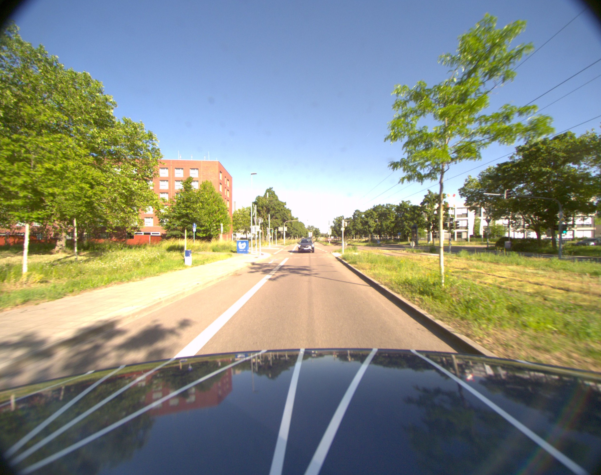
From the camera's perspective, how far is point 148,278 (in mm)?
8767

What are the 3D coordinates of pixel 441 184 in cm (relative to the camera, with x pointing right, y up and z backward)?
(331, 123, -505)

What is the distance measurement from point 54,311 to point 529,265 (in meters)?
17.9

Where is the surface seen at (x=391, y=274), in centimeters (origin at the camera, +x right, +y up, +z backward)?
(334, -138, -784)

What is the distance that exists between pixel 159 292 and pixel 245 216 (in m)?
71.6

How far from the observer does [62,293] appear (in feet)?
19.8

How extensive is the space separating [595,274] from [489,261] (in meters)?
4.57

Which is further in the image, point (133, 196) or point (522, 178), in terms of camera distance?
point (522, 178)

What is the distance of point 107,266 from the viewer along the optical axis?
29.9 ft

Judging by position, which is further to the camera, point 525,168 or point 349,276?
point 525,168

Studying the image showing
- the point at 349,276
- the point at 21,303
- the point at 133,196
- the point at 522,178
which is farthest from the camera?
the point at 522,178

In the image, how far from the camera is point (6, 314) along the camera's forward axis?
15.0 ft

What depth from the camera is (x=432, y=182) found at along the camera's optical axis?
6.40 metres

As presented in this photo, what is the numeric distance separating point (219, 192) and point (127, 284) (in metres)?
42.1

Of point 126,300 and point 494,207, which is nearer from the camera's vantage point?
point 126,300

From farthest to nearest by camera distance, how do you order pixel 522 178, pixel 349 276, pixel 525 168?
pixel 522 178 → pixel 525 168 → pixel 349 276

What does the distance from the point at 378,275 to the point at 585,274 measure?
8281mm

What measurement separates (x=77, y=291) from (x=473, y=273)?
13.9 metres

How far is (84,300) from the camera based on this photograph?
19.0ft

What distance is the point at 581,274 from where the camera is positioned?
825cm

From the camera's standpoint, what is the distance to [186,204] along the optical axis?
1453 cm

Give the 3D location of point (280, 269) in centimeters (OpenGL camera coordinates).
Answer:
(-118, -184, -1234)

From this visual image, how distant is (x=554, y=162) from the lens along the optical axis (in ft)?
77.5
